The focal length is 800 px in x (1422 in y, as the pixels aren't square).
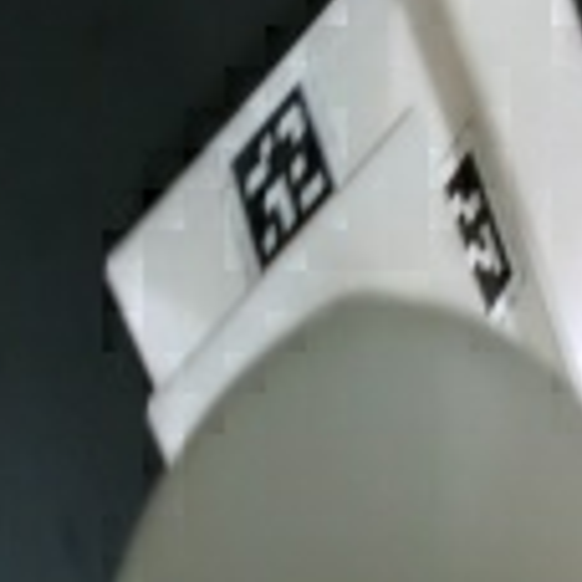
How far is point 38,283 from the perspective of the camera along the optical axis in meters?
0.205

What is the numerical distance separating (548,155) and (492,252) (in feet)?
0.075

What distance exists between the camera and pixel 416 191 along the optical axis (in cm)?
13.7

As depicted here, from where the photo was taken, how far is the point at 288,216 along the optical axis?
18.0cm

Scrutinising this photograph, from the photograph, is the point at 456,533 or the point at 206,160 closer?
the point at 456,533

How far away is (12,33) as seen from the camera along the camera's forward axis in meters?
0.199

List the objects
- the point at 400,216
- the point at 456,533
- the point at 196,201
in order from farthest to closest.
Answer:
the point at 196,201 > the point at 400,216 > the point at 456,533

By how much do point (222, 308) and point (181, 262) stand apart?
13 millimetres

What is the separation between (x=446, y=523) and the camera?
0.267 ft

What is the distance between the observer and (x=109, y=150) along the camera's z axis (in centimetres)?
20.1

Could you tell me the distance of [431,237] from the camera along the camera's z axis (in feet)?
0.453

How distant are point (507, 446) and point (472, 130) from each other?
0.106 meters

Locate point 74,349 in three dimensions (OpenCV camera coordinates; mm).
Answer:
(-54, 8, 206)

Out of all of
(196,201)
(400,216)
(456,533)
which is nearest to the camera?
(456,533)

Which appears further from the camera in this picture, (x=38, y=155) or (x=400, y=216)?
(x=38, y=155)

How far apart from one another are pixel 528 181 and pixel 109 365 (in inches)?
4.17

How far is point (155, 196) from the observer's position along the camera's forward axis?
20.2cm

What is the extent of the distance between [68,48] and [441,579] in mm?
144

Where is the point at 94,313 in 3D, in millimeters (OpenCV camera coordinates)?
(-49, 3, 205)

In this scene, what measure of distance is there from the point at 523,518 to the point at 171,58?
136 millimetres

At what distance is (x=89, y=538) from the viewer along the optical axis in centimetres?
21.2

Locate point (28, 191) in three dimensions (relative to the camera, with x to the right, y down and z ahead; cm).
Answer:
(-6.3, -1.3, 20.3)

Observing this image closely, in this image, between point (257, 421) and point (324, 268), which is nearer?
point (257, 421)
